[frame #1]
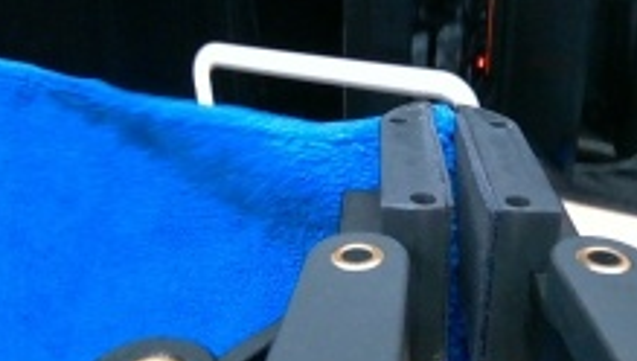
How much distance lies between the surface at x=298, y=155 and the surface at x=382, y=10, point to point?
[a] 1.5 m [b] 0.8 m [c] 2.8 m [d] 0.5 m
[a] 1.5 m

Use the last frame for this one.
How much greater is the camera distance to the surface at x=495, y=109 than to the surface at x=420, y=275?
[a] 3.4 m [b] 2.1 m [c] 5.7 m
[b] 2.1 m

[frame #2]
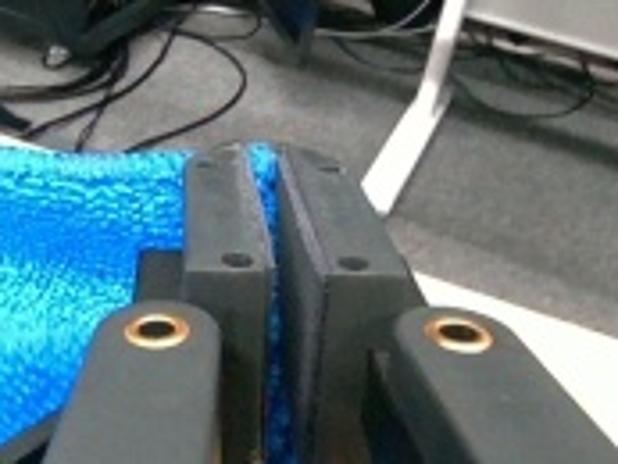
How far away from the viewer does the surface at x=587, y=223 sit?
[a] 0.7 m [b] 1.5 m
[b] 1.5 m

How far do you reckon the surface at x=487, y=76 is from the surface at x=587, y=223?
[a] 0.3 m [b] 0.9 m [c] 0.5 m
[c] 0.5 m

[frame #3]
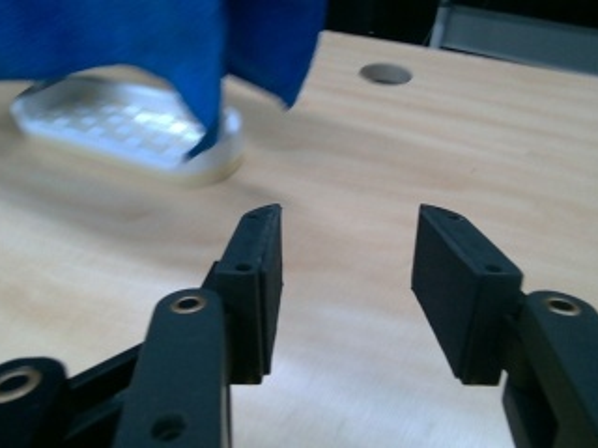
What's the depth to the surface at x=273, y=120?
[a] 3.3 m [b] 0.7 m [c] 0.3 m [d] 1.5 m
[c] 0.3 m

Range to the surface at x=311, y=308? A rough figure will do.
0.2 m.

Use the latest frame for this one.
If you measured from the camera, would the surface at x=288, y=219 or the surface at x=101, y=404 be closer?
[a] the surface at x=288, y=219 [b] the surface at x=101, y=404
[b] the surface at x=101, y=404

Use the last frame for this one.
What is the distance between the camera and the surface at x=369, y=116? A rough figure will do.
0.3 m.

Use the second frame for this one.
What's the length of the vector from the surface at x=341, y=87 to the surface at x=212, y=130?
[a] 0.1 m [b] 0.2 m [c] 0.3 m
[c] 0.3 m

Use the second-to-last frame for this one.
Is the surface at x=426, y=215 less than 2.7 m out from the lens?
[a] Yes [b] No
[a] Yes

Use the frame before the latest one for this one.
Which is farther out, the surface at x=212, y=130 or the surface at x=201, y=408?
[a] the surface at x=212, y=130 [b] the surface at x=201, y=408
[a] the surface at x=212, y=130

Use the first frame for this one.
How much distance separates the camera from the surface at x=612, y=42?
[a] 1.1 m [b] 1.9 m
[b] 1.9 m

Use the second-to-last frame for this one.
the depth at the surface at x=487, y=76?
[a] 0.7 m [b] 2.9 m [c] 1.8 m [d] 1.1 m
[c] 1.8 m

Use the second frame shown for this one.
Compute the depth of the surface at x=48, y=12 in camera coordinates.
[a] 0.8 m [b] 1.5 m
[b] 1.5 m

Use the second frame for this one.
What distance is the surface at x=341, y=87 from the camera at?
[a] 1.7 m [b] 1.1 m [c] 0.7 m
[a] 1.7 m

